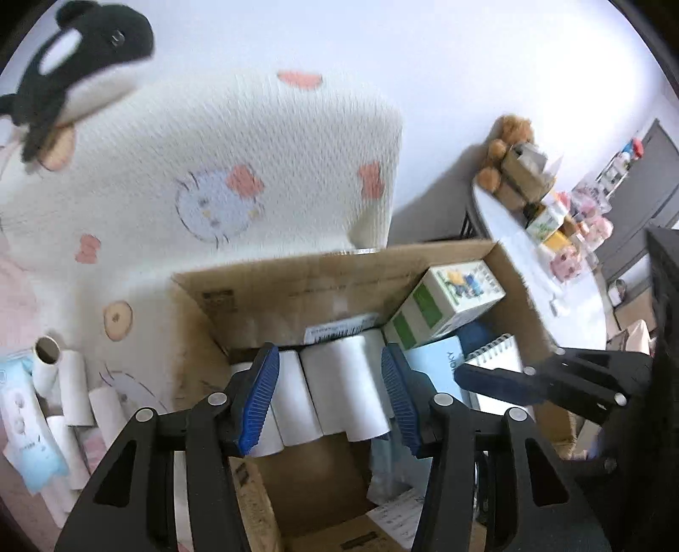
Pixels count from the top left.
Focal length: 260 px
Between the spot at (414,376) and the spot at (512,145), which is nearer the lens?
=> spot at (414,376)
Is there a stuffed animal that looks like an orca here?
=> Yes, at the top left.
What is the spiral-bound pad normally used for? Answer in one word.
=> Writing
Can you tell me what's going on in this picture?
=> A black gripper with blue-lined fingers reaches over an open cardboard box holding white rolls and other items, beside a pale blanket with a cartoon cat pattern and a round white table in the background.
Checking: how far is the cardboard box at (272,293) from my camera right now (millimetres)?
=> 175
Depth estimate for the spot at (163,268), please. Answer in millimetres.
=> 313
